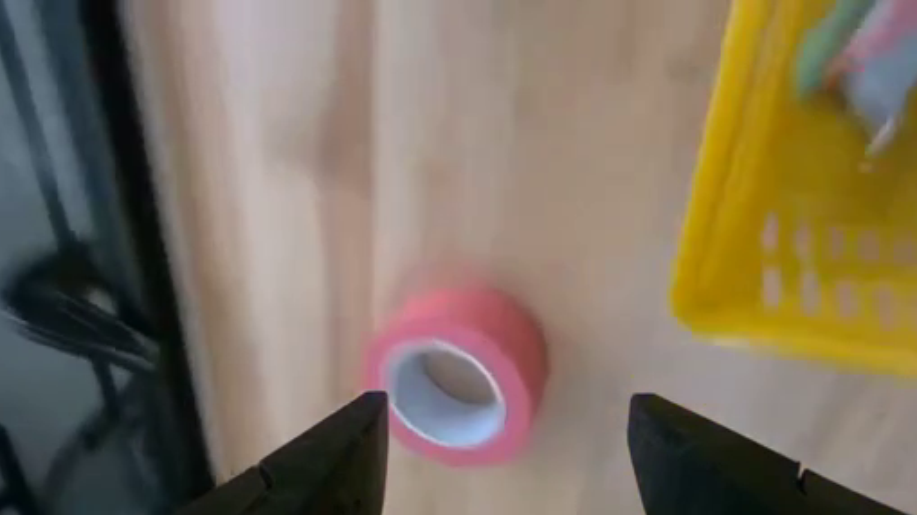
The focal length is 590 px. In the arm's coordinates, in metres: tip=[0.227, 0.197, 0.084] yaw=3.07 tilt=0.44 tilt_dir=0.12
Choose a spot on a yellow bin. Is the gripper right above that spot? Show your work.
Yellow bin: pixel (835, 271)
Going straight down, the gripper lands at: (614, 286)
Offset right in the image ≈ 0.053 m
Offset up in the image ≈ 0.020 m
Image right, in the arm's axes = (cos(yaw), sin(yaw)) = (cos(3.07), sin(3.07)) = (-0.997, 0.072)
Image up, in the arm's axes = (-sin(yaw), cos(yaw)) = (-0.072, -0.997)
Move = offset right * image right + offset up * image up = 0.053 * (-0.997, 0.072) + 0.020 * (-0.072, -0.997) = (-0.054, -0.016) m
New position = tip + move = (0.227, 0.197) + (-0.054, -0.016) = (0.173, 0.181) m
Distance to move = sqrt((-0.054)^2 + (-0.016)^2) = 0.056 m
Lined up (within 0.02 m)? 0.056 >= 0.02, so no
